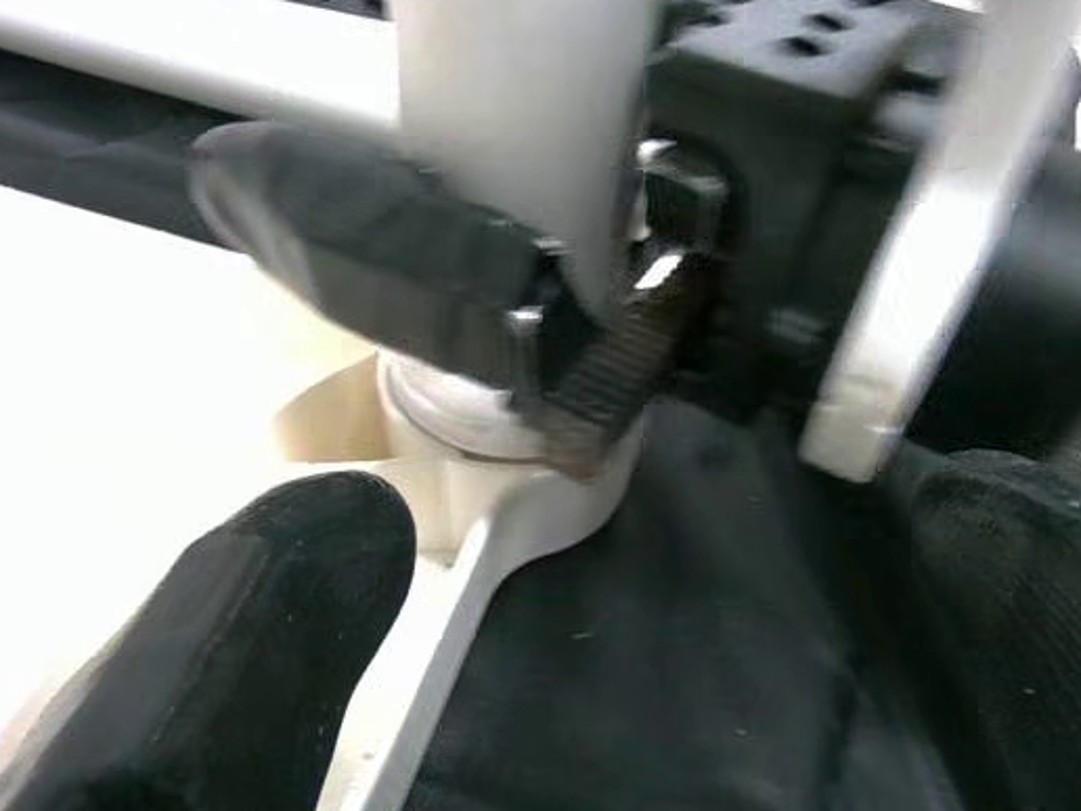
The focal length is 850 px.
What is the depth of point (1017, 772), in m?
0.076
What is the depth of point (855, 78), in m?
0.099
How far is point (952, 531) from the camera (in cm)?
9.0
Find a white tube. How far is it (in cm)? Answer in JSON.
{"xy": [522, 28], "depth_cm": 10.2}
